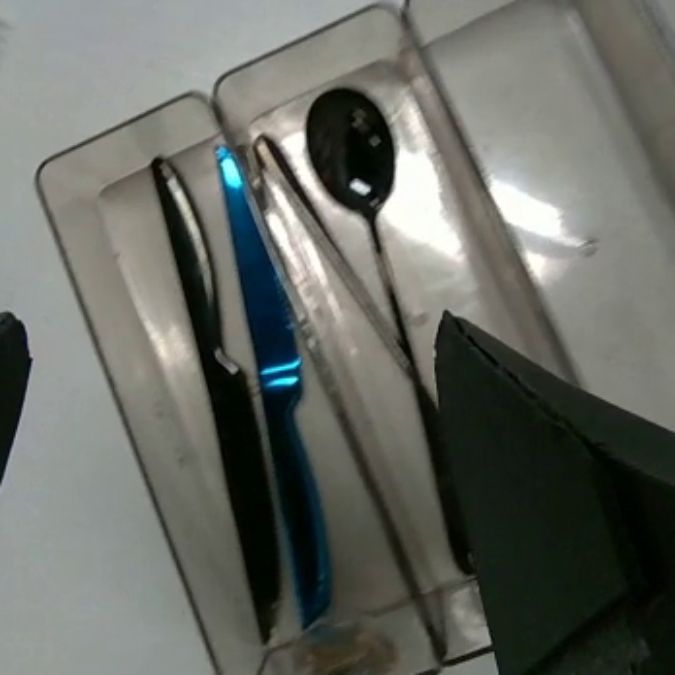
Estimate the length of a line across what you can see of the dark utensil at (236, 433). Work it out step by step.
Actual size ≈ 19.7 cm
Endpoints: (175, 172), (277, 606)
Size in the image = √((277 - 175)² + (606 - 172)²) = 446 px
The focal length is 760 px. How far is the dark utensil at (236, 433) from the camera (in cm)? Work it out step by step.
Depth = focal length × actual size / size in the image = 760 × 19.7 / 446 = 33.6 cm
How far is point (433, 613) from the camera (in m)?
0.311
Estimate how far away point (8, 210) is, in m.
0.369
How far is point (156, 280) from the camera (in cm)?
35.3
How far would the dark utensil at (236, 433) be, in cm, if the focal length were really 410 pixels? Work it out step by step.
Depth = focal length × actual size / size in the image = 410 × 19.7 / 446 = 18.1 cm
